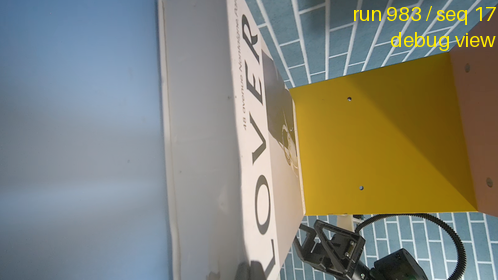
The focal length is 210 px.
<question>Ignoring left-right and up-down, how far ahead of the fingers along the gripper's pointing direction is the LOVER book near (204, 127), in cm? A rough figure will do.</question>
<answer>3 centimeters</answer>
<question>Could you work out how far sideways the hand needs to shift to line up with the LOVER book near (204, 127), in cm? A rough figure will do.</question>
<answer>2 centimeters left</answer>
